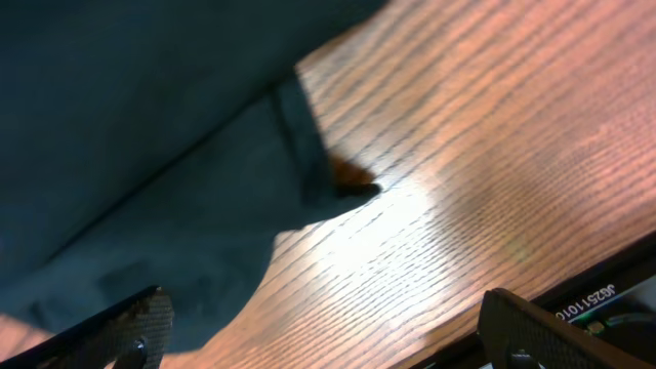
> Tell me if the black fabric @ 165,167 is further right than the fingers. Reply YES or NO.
NO
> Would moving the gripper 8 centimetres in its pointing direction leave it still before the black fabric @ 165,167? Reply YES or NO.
YES
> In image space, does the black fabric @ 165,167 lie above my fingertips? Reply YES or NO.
YES
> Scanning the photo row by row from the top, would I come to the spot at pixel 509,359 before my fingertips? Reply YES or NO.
NO
